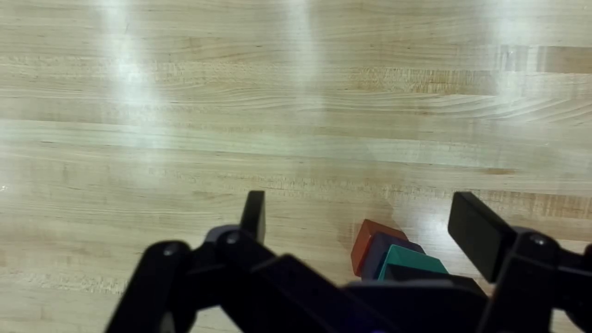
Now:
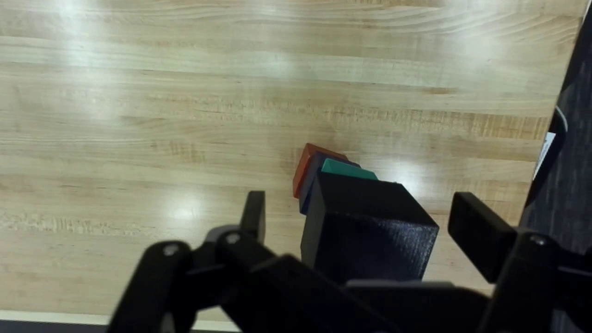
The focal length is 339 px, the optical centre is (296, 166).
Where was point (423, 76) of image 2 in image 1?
[480, 157]
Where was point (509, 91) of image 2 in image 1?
[571, 172]
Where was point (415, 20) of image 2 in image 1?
[470, 106]
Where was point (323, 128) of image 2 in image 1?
[380, 205]
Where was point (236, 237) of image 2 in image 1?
on the gripper
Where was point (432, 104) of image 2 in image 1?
[490, 184]
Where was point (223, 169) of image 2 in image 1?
[283, 241]
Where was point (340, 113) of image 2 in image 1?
[398, 191]
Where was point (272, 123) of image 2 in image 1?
[331, 199]
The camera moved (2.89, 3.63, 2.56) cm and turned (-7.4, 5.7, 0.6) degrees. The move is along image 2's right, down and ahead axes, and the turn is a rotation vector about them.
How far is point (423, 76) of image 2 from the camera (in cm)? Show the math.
In image 1: (480, 157)
Lens distortion: small
Without the rotation = (480, 157) rotated by (7.4, -5.7, -0.6) degrees = (440, 113)
Shift in y = 113 - 76 = 37 px
Pixels from centre = 113 - 166 = -53 px
Depth = (focal length · move down - pixels from centre · move ahead) / shift = (339 · 3.63 - (-53) · 2.56) / 37 = (1230.57 - (-135.68)) / 37 = 1366.25 / 37 = 36.9 cm
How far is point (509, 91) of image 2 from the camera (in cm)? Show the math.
In image 1: (571, 172)
Lens distortion: small
Without the rotation = (571, 172) rotated by (7.4, -5.7, -0.6) degrees = (520, 127)
Shift in y = 127 - 91 = 36 px
Pixels from centre = 127 - 166 = -39 px
Depth = (focal length · move down - pixels from centre · move ahead) / shift = (339 · 3.63 - (-39) · 2.56) / 36 = (1230.57 - (-99.84)) / 36 = 1330.41 / 36 = 37.0 cm
